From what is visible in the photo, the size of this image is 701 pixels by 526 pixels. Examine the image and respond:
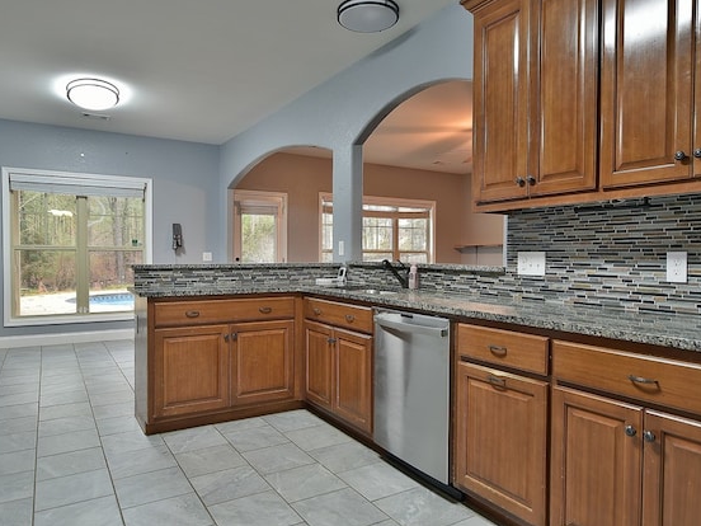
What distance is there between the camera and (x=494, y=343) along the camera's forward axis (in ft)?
6.29

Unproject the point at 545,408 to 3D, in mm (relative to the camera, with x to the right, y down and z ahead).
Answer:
(689, 515, 1718)

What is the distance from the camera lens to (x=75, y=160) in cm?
579

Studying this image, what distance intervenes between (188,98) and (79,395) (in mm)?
2946

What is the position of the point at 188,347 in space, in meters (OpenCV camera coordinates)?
(-1.00, 0.52, 2.94)

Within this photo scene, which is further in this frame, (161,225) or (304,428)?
(161,225)

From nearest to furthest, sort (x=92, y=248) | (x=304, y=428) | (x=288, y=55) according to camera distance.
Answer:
(x=304, y=428) < (x=288, y=55) < (x=92, y=248)

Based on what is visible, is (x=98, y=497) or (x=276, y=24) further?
(x=276, y=24)

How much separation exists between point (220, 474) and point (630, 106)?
2402mm

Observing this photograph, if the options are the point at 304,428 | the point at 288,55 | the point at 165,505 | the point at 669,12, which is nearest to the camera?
the point at 669,12

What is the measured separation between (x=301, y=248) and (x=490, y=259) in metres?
3.43

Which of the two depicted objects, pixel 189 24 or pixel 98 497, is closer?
pixel 98 497

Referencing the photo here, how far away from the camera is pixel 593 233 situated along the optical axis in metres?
2.18

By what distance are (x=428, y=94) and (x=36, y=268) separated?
5006 mm

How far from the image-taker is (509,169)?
2190 millimetres

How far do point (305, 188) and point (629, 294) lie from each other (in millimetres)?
5776

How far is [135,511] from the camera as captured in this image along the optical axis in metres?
2.03

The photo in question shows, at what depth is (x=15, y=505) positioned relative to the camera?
6.78 ft

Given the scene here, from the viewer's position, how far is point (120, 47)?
3614mm

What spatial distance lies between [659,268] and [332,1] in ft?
7.80

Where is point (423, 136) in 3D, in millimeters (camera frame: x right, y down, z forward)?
(931, -1616, 6151)

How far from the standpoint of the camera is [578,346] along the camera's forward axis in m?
1.62

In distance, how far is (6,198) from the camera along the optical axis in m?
5.43
